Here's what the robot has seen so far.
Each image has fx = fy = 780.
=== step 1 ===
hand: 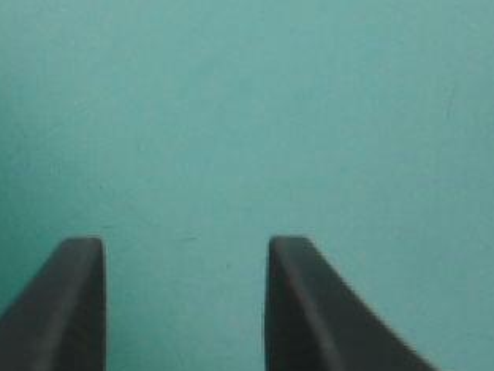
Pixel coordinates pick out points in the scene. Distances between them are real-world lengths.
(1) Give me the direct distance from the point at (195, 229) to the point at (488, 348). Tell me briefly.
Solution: 6.0 inches or so.
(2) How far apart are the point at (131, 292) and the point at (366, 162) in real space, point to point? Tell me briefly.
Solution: 5.6 inches
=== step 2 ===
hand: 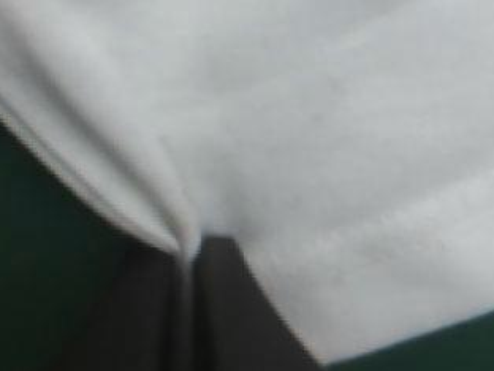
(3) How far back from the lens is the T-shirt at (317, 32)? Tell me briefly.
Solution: Somewhere near 3.9 inches.
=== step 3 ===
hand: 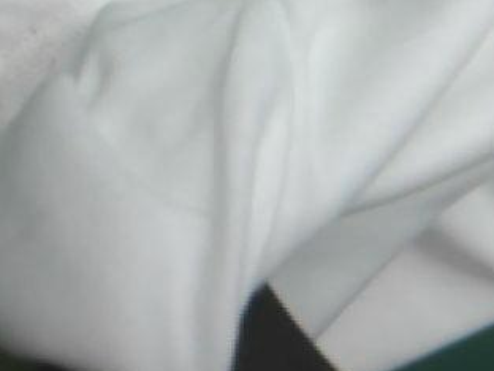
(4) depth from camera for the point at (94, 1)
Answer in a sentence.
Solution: It's about 7.2 inches away.
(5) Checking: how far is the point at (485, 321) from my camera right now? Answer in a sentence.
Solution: It's about 8.3 inches away.
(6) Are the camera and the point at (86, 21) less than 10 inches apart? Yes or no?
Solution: Yes
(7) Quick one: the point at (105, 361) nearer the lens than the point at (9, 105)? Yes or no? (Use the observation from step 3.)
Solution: Yes
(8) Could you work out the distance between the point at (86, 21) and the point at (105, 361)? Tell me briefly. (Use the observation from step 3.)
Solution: Roughly 4.6 inches.
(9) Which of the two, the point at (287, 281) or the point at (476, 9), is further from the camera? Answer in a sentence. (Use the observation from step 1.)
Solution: The point at (476, 9) is the more distant one.
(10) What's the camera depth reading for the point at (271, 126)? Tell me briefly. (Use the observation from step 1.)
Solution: 17.3 inches or so.
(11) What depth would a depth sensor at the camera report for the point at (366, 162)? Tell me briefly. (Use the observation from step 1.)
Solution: Looks like 17.0 inches.
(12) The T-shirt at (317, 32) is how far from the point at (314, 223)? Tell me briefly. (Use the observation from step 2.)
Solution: 1.1 inches or so.
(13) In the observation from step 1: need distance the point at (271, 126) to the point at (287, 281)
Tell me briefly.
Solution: Just about 13.4 inches.
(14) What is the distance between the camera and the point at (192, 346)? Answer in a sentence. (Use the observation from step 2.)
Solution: The depth is 4.4 inches.
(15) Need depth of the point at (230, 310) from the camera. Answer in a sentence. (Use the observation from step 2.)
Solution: The depth is 3.7 inches.
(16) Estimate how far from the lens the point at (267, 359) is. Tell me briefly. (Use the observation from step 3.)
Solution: Roughly 3.4 inches from the viewpoint.
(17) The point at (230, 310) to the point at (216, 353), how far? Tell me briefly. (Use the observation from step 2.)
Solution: Roughly 0.3 inches in a straight line.
